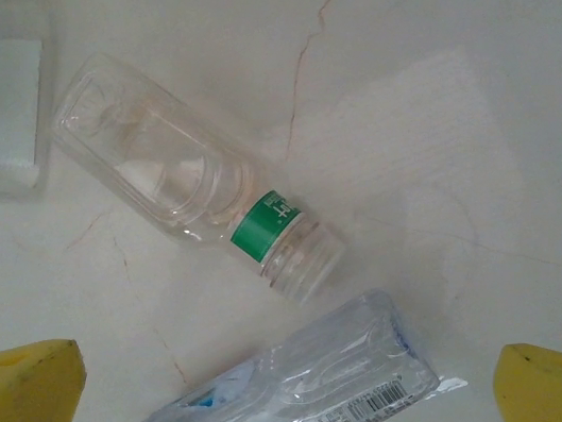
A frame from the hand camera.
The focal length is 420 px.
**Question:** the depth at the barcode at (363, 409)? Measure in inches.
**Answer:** 7.1

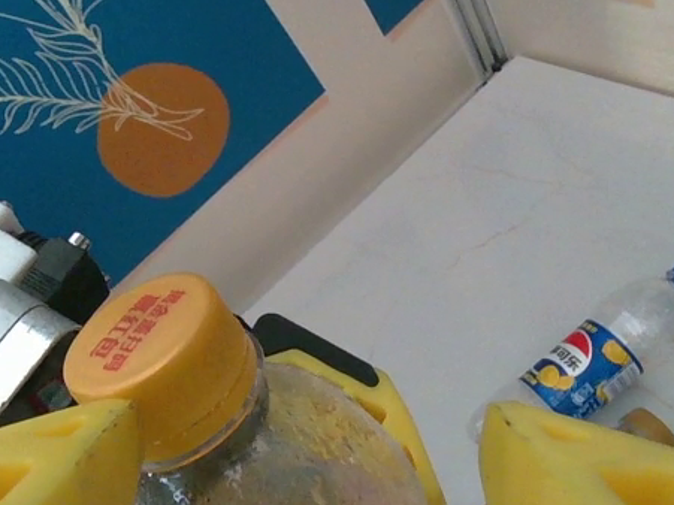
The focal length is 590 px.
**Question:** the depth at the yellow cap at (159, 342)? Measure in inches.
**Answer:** 3.6

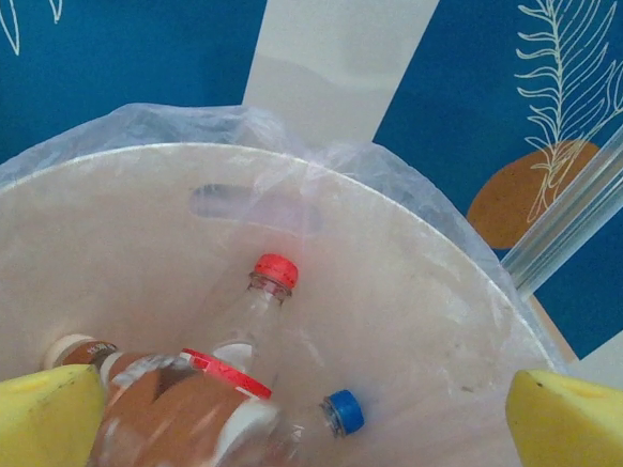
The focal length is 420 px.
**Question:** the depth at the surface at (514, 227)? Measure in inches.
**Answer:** 20.2

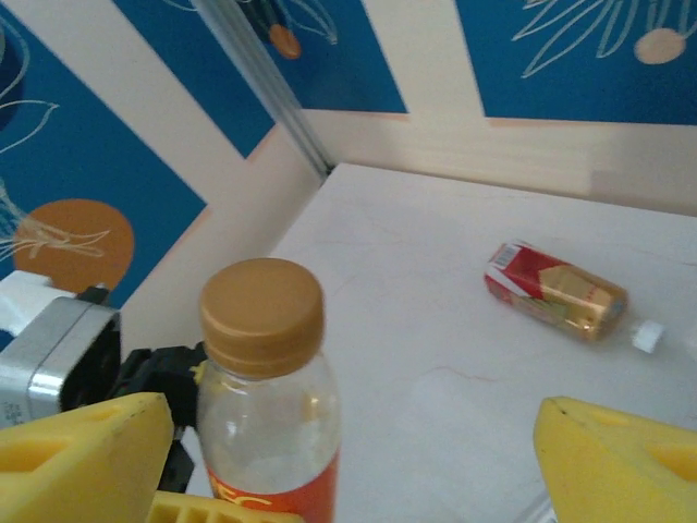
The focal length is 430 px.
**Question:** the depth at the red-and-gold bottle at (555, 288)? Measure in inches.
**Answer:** 17.9

